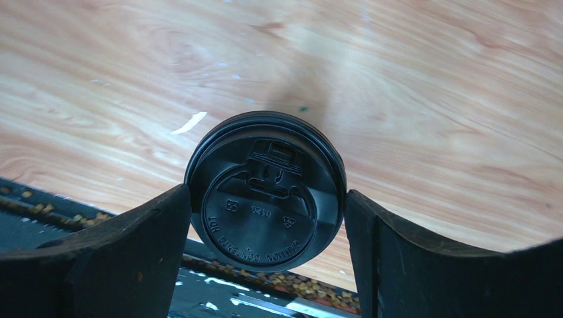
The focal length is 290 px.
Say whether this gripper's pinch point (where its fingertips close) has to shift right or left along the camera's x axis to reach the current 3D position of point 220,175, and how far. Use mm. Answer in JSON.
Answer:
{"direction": "left", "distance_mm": 22}

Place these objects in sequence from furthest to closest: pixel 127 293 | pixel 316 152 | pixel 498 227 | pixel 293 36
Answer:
pixel 498 227 → pixel 293 36 → pixel 316 152 → pixel 127 293

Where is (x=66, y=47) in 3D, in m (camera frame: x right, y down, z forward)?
(-0.168, -0.087, 0.222)

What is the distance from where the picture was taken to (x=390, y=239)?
3.30 inches

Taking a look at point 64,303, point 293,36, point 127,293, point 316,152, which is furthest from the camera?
point 293,36

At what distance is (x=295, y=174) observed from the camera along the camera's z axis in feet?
0.445

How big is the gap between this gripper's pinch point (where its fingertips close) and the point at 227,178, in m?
0.023

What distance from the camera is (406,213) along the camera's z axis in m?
0.258

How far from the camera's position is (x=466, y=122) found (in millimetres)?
230

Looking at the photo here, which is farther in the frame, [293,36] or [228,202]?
[293,36]

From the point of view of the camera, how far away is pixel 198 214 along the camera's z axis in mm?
146

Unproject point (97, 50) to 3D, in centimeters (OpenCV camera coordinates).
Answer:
(-14.3, -8.5, 22.2)

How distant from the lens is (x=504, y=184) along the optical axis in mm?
246

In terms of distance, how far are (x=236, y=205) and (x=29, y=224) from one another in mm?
264

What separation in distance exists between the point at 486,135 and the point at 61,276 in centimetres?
28.2

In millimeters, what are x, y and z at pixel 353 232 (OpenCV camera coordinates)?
(33, 33, 125)

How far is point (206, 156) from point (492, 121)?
229mm

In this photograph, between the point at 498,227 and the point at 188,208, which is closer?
the point at 188,208

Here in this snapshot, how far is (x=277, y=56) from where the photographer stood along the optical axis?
0.219m

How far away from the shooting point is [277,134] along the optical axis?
13.5 centimetres

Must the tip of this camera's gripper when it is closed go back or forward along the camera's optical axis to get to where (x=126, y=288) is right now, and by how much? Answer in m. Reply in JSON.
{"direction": "back", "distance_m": 0.063}

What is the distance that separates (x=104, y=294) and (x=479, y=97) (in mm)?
267

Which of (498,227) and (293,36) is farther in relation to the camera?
(498,227)

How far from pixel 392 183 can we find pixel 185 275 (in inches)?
8.79

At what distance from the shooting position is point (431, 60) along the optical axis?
8.50 inches

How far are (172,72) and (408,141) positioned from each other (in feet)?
0.656

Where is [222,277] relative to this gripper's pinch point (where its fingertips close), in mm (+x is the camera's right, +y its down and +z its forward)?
(-52, 107, 145)
